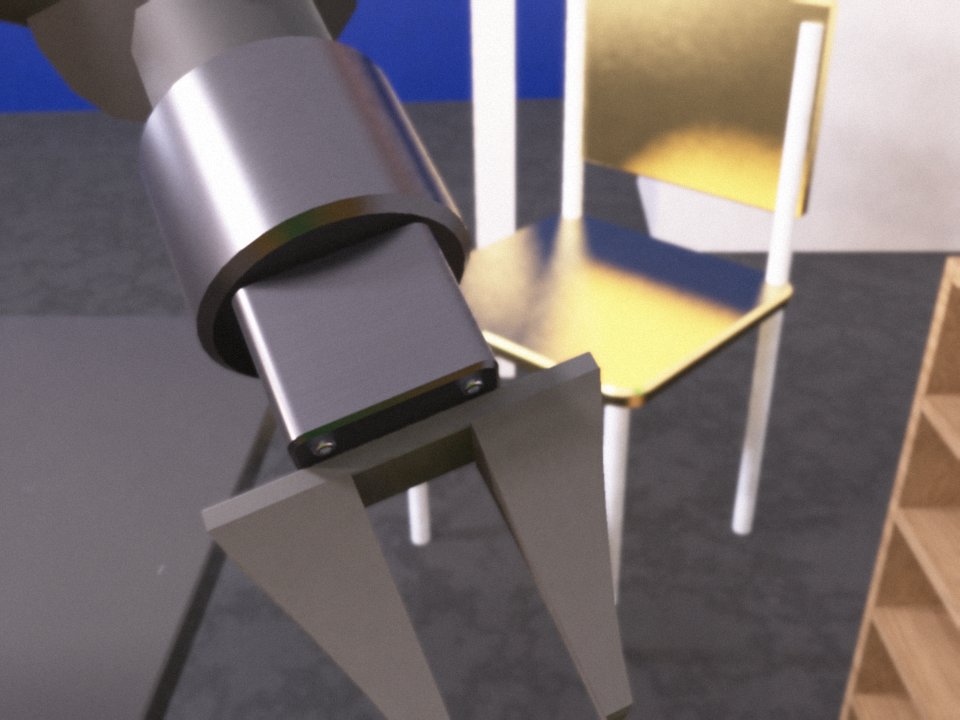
Question: depth check: the point at 439,436 beyond the point at 669,392?
Answer: No

Question: Determine whether the point at 220,3 or the point at 347,313 is closer to the camera.
Answer: That's the point at 347,313.

Question: is the point at 523,187 further away than 4000 millimeters from cam
Answer: No

Question: In terms of distance from the camera, does the point at 761,398 exceed the point at 532,502?
Answer: Yes

Question: Between the point at 532,502 and the point at 220,3, what's the distance?
Answer: 153 millimeters

Question: Could you work out the distance between the point at 439,436 and the point at 347,313?
Answer: It comes to 34 millimeters.

